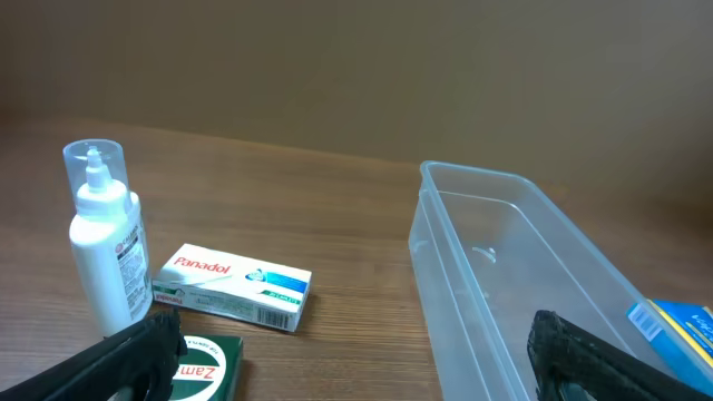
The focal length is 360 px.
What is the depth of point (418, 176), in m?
0.598
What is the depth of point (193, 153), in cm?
52.6
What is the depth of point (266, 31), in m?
0.514
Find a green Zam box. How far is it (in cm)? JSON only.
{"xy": [204, 382], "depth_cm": 21.9}
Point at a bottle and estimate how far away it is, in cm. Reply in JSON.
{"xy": [107, 235], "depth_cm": 22.1}
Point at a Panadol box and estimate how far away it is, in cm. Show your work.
Location: (226, 284)
Opposite edges: (161, 269), (304, 302)
Span in pixels = √((304 - 161)² + (302 - 269)²) = 147 px
Actual span ≈ 11.9 cm
Depth = focal length · actual span / span in pixels = 360 · 11.9 / 147 = 29.1 cm
